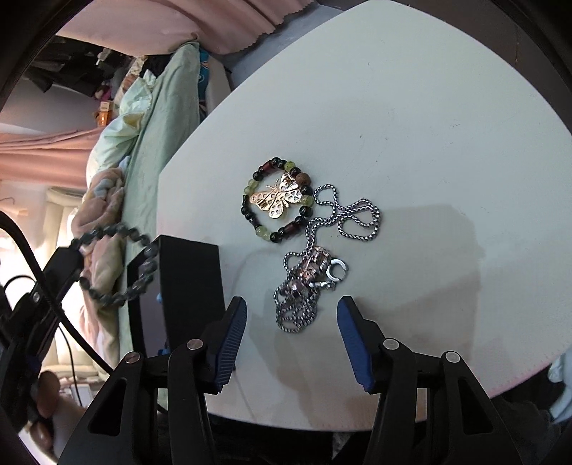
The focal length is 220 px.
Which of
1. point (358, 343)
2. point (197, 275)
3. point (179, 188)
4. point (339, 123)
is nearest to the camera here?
point (358, 343)

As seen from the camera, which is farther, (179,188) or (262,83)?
(179,188)

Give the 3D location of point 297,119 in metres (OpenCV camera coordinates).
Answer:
(0.006, -0.103, 0.159)

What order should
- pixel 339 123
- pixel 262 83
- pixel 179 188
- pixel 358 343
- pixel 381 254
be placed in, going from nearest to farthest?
pixel 358 343 → pixel 381 254 → pixel 339 123 → pixel 262 83 → pixel 179 188

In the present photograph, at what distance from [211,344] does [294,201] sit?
0.105m

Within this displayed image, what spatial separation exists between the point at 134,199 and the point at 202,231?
362 mm

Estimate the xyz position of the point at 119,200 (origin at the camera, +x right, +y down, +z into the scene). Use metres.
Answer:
(-0.474, -0.127, 0.472)

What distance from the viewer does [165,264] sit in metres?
0.146

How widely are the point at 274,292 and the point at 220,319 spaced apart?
60 mm

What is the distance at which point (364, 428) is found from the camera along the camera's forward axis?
94 millimetres

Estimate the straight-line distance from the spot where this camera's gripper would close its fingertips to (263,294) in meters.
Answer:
0.033

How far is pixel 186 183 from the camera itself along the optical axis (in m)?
0.251

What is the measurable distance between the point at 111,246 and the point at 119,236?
0.030 m

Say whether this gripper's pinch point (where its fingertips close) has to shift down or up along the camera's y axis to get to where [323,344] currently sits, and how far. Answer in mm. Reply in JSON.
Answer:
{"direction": "down", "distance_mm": 23}

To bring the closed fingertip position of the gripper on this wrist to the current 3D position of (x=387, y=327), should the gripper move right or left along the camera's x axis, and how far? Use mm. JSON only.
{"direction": "right", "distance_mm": 51}

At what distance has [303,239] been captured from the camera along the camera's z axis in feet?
0.469

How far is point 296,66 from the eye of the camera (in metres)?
0.169

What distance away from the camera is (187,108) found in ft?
1.680

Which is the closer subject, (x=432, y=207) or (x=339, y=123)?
(x=432, y=207)

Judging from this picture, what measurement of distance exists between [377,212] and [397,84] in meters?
0.098

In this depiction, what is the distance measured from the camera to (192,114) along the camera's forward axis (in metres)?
0.518

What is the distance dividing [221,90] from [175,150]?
63.3 cm

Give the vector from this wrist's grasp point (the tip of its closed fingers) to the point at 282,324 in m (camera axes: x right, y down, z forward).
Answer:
(-0.005, 0.016, 0.013)

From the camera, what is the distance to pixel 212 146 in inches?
8.96

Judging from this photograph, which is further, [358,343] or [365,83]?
[365,83]

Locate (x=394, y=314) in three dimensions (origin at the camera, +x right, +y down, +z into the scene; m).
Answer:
(0.055, 0.036, 0.102)

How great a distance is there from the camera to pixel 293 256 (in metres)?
0.145
